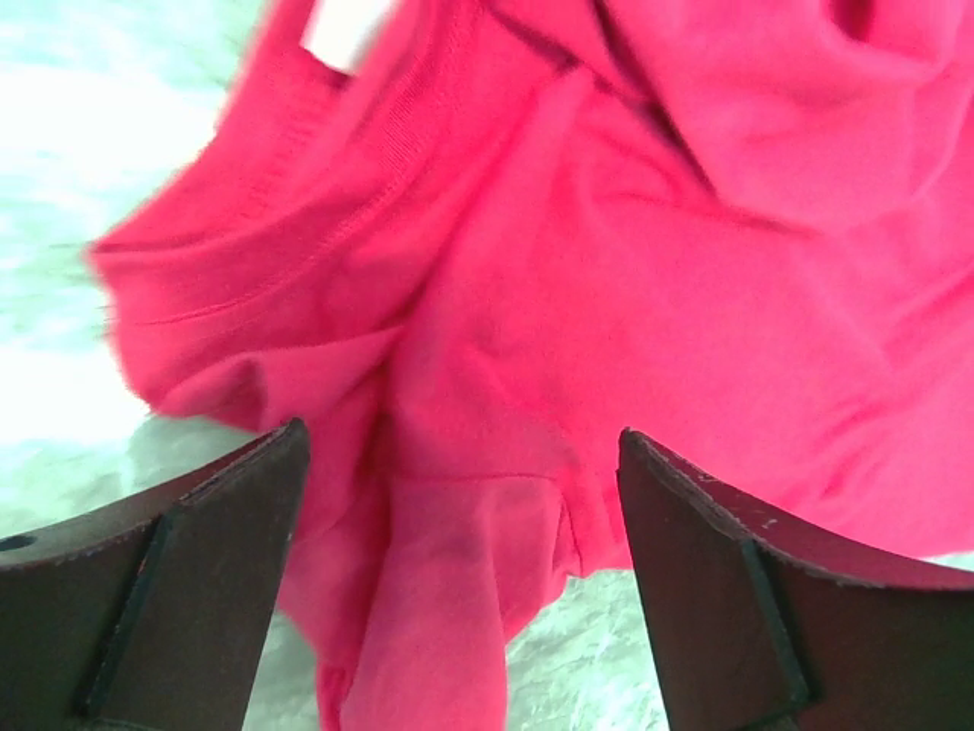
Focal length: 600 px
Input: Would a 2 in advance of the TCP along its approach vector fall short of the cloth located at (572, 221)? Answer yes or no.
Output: yes
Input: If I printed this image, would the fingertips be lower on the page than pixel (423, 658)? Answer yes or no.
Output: no
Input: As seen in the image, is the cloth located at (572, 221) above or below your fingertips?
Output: above
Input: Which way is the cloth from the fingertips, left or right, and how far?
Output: right by 1.3 in
